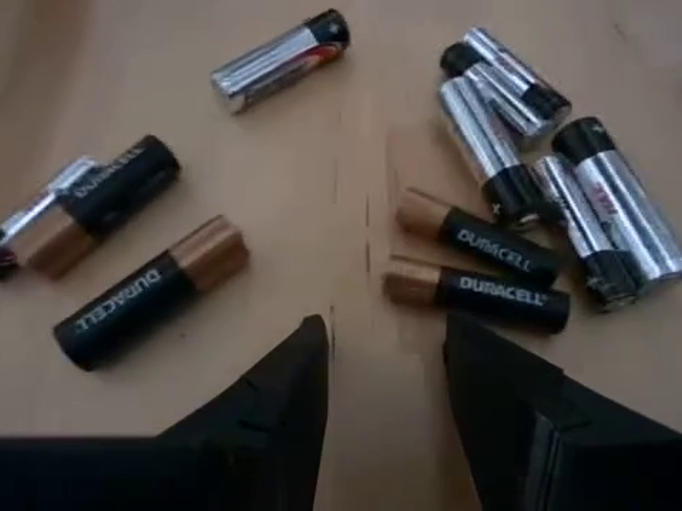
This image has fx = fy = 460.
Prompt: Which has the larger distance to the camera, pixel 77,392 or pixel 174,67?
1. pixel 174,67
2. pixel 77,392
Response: 1

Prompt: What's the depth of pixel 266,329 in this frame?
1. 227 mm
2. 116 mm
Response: 2

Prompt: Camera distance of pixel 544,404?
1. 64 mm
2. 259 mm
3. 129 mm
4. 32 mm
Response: 1

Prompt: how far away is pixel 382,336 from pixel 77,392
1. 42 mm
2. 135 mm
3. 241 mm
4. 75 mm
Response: 4

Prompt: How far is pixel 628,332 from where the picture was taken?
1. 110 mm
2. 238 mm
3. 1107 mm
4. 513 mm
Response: 1

